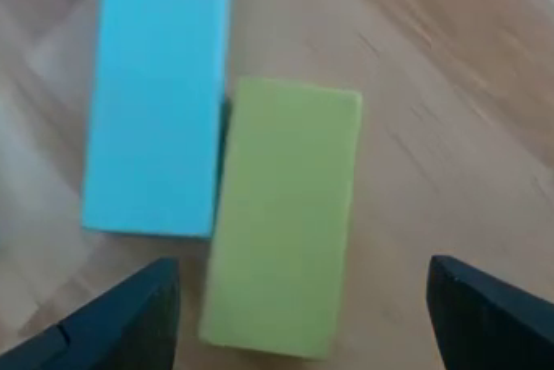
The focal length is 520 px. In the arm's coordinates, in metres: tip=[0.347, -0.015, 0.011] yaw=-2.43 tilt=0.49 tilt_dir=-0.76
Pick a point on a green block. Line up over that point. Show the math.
Green block: at (288, 181)
Going straight down, the gripper lands at: (308, 275)
Gap right in the image ≈ -0.005 m
Gap up in the image ≈ 0.022 m
Image right, in the arm's axes = (cos(yaw), sin(yaw)) = (cos(-2.43), sin(-2.43)) = (-0.757, -0.653)
Image up, in the arm's axes = (-sin(yaw), cos(yaw)) = (0.653, -0.757)
Move = gap right × image right + gap up × image up = -0.005 × (-0.757, -0.653) + 0.022 × (0.653, -0.757) = (0.018, -0.013) m
Goal = tip + move = (0.347, -0.015) + (0.018, -0.013) = (0.365, -0.028) m
Distance to move = √(0.018² + (-0.013)²) = 0.022 m
Lined up to begin with (within 0.02 m)? 0.022 ≥ 0.02, so no
